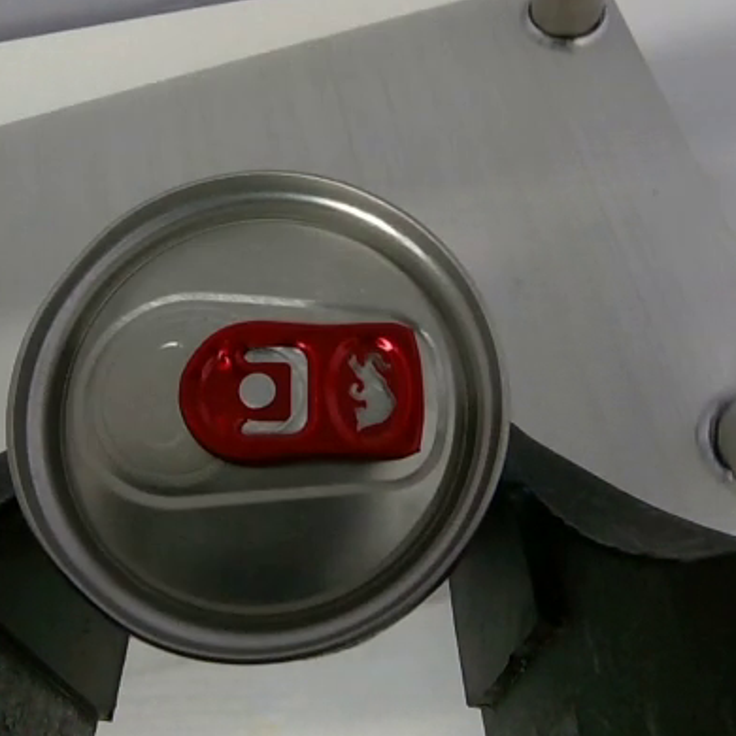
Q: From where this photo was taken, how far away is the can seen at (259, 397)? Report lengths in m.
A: 0.073
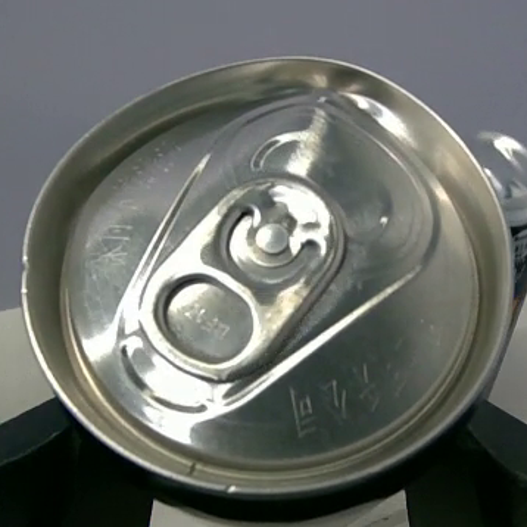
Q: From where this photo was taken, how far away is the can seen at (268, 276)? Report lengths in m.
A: 0.101
